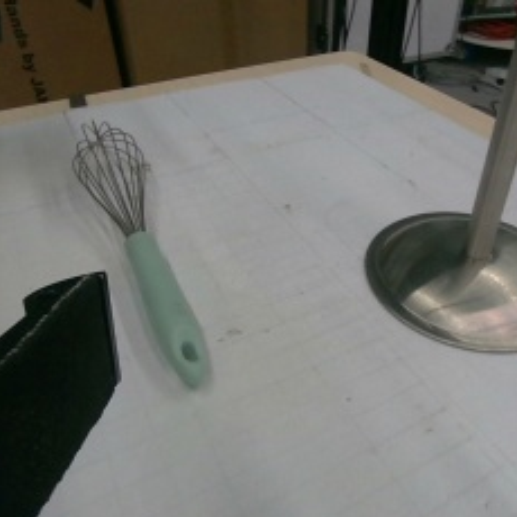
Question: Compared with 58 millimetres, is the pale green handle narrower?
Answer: Yes.

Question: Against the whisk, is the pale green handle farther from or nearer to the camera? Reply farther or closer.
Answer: Closer.

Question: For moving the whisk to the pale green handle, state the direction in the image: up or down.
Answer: Down.

